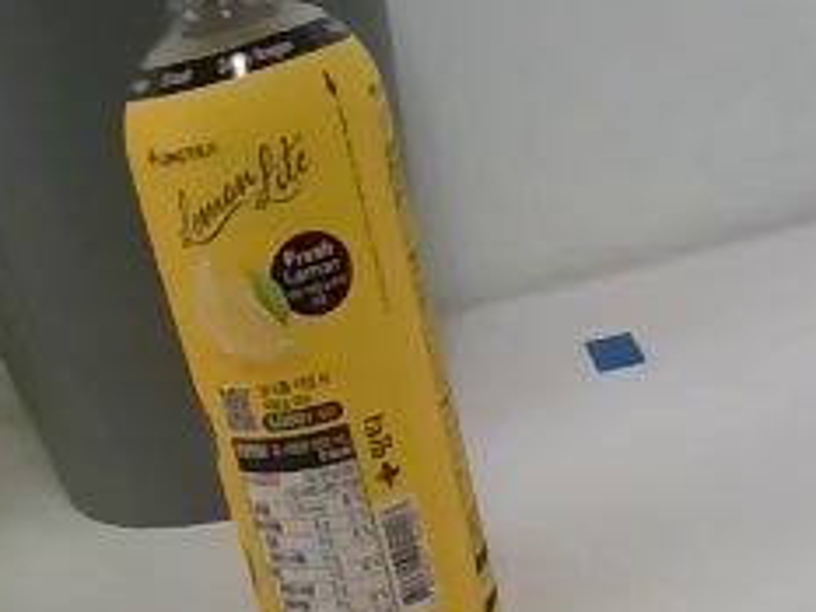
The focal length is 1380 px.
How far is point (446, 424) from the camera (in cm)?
34.6
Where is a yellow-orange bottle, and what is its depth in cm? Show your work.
Position in the image: (264, 166)
Endpoints: (173, 309), (415, 256)
Size in pixels = √((415 − 173)² + (309 − 256)²) = 248 px
Physical size ≈ 6.0 cm
Distance from the camera = focal length × physical size / size in pixels = 1380 × 6.0 / 248 = 33.4 cm
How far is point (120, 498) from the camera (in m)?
0.515
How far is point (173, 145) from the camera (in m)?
0.310
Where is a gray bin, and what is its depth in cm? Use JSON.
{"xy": [8, 33], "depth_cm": 42.6}
